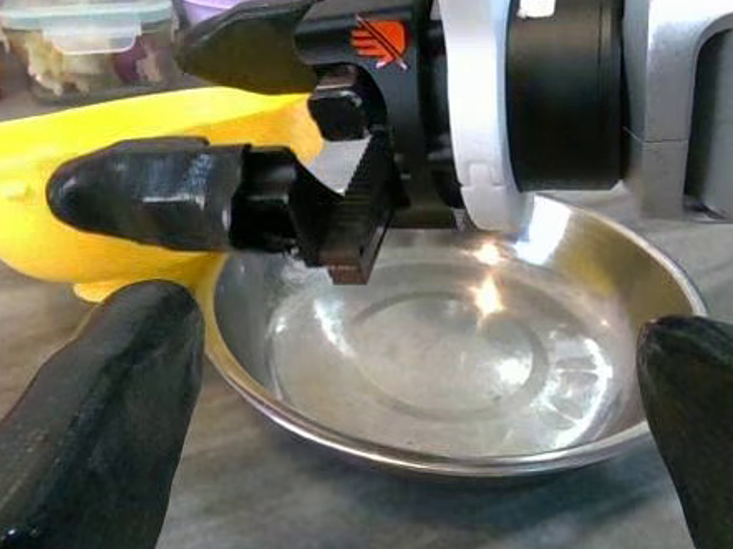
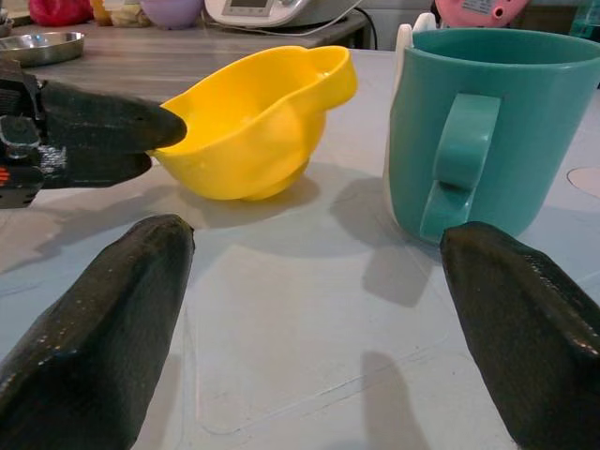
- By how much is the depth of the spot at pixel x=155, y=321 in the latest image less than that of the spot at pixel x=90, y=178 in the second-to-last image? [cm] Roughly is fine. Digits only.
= 9
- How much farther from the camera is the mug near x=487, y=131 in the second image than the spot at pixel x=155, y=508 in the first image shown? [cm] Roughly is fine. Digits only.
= 4
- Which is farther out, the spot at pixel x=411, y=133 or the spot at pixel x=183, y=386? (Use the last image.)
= spot at pixel x=411, y=133
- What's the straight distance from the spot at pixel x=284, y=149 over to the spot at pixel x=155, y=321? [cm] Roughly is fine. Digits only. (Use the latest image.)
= 13
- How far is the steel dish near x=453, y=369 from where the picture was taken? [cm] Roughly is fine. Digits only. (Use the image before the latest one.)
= 22
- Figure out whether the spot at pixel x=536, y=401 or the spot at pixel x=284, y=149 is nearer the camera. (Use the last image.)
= spot at pixel x=536, y=401
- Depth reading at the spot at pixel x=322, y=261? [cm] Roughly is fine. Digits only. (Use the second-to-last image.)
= 15
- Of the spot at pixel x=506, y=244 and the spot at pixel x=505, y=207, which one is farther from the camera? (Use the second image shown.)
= spot at pixel x=505, y=207
